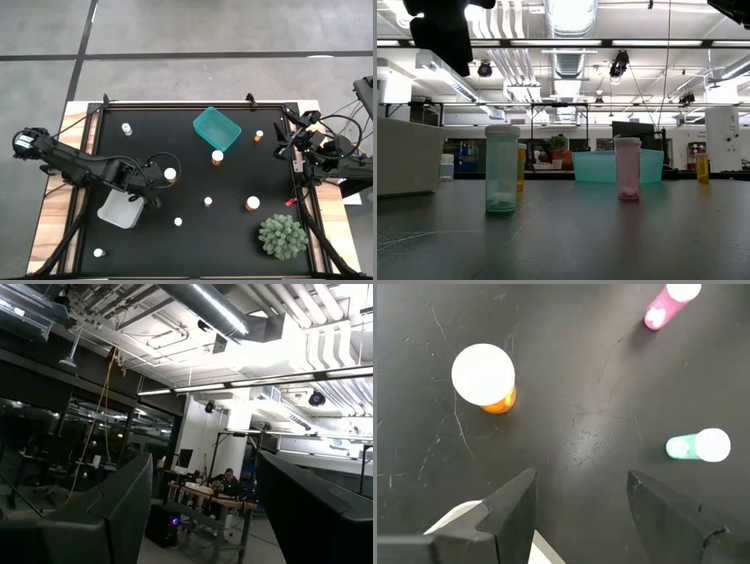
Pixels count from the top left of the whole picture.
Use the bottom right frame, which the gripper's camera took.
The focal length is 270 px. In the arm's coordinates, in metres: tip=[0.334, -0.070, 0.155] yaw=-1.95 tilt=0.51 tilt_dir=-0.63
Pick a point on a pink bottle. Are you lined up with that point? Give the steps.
Pink bottle: pixel (668, 304)
Going straight down, the gripper lands at: (550, 475)
Offset right in the image: about 0.097 m
Offset up in the image: about 0.148 m
Image right, in the arm's axes = (cos(yaw), sin(yaw)) = (cos(-1.95), sin(-1.95)) = (-0.370, -0.929)
Image up, in the arm's axes = (-sin(yaw), cos(yaw)) = (0.929, -0.370)
Move = offset right * image right + offset up * image up = 0.097 * (-0.370, -0.929) + 0.148 * (0.929, -0.370) = (0.102, -0.145) m
New position = tip + move = (0.334, -0.070) + (0.102, -0.145) = (0.436, -0.215) m
Distance to move = sqrt(0.102^2 + (-0.145)^2) = 0.177 m
Lined up (within 0.02 m)? 0.177 >= 0.02, so no
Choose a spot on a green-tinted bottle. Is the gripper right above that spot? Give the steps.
Green-tinted bottle: pixel (698, 444)
Going straight down, the gripper lands at: (550, 475)
Offset right in the image: about 0.110 m
Offset up in the image: about 0.024 m
Image right, in the arm's axes = (cos(yaw), sin(yaw)) = (cos(-1.95), sin(-1.95)) = (-0.370, -0.929)
Image up, in the arm's axes = (-sin(yaw), cos(yaw)) = (0.929, -0.370)
Move = offset right * image right + offset up * image up = 0.110 * (-0.370, -0.929) + 0.024 * (0.929, -0.370) = (-0.018, -0.111) m
New position = tip + move = (0.334, -0.070) + (-0.018, -0.111) = (0.316, -0.181) m
Distance to move = sqrt((-0.018)^2 + (-0.111)^2) = 0.112 m
Lined up (within 0.02 m)? 0.112 >= 0.02, so no
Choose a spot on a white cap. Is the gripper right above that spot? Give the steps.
White cap: pixel (483, 376)
Going straight down, the gripper lands at: (550, 475)
Offset right in the image: about -0.054 m
Offset up in the image: about 0.067 m
Image right, in the arm's axes = (cos(yaw), sin(yaw)) = (cos(-1.95), sin(-1.95)) = (-0.370, -0.929)
Image up, in the arm's axes = (-sin(yaw), cos(yaw)) = (0.929, -0.370)
Move = offset right * image right + offset up * image up = -0.054 * (-0.370, -0.929) + 0.067 * (0.929, -0.370) = (0.082, 0.025) m
New position = tip + move = (0.334, -0.070) + (0.082, 0.025) = (0.416, -0.045) m
Distance to move = sqrt(0.082^2 + 0.025^2) = 0.086 m
Lined up (within 0.02 m)? 0.086 >= 0.02, so no
